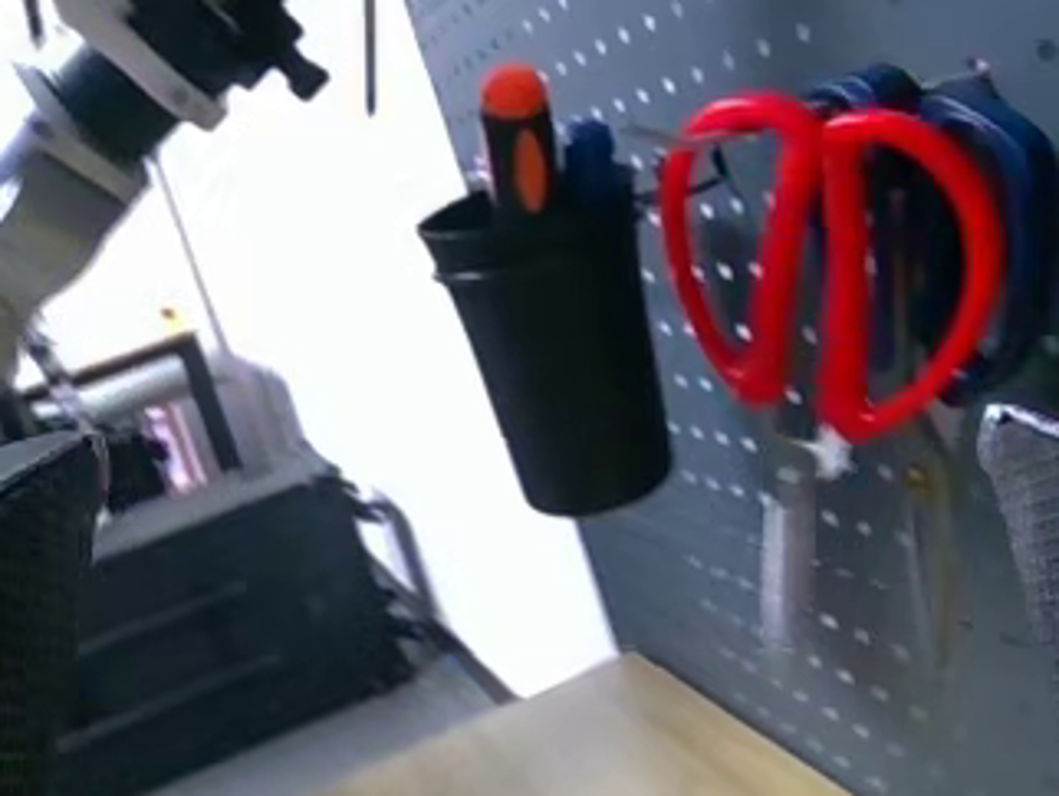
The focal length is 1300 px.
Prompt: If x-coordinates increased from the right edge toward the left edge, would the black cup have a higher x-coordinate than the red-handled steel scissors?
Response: yes

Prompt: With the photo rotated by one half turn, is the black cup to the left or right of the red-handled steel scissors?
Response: right

